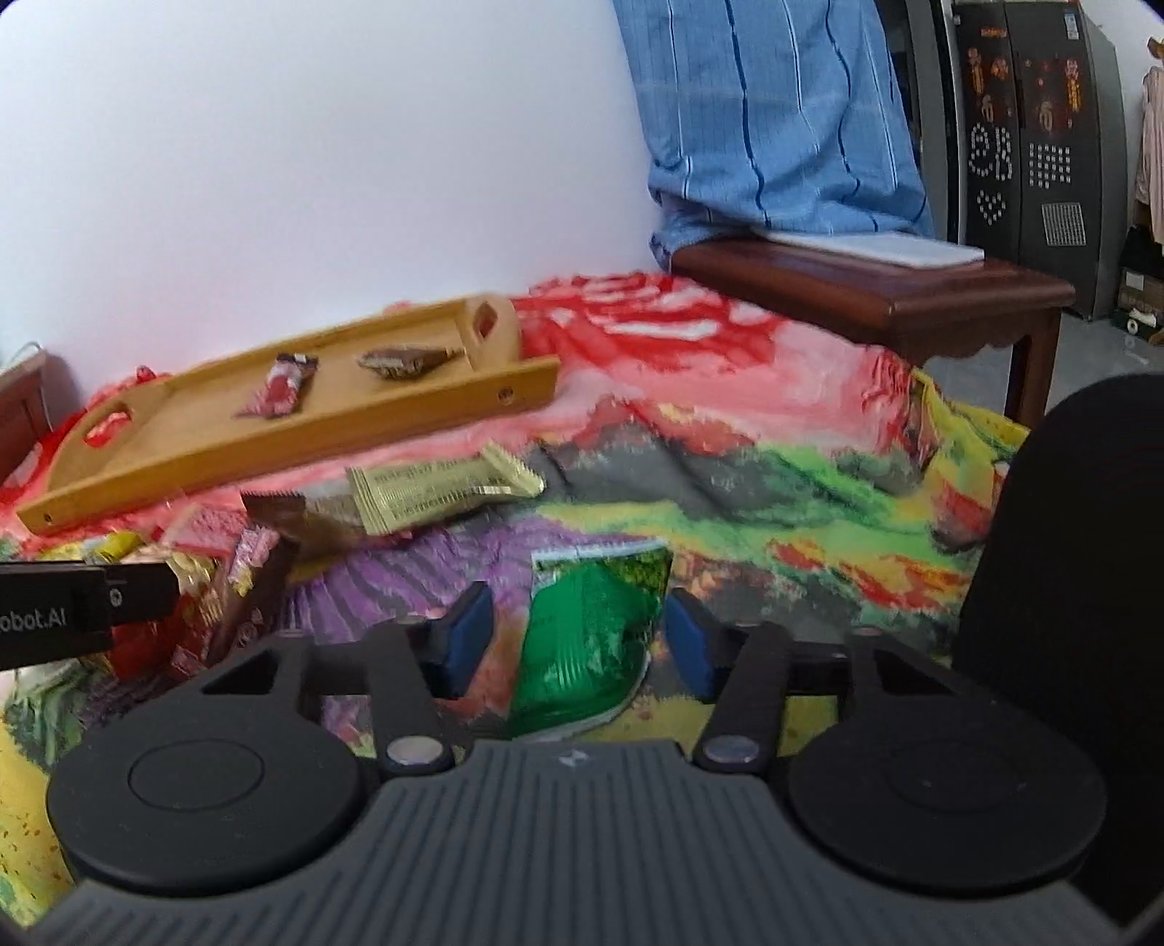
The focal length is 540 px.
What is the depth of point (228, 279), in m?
0.599
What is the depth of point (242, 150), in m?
0.529
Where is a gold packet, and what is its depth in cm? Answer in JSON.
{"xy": [418, 494], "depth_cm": 20.9}
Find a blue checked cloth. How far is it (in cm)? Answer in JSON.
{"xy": [770, 106], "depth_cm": 62.5}
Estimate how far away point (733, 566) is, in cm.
18.6
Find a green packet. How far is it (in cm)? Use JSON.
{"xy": [596, 605], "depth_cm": 13.4}
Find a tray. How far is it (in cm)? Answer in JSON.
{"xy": [212, 444], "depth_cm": 24.6}
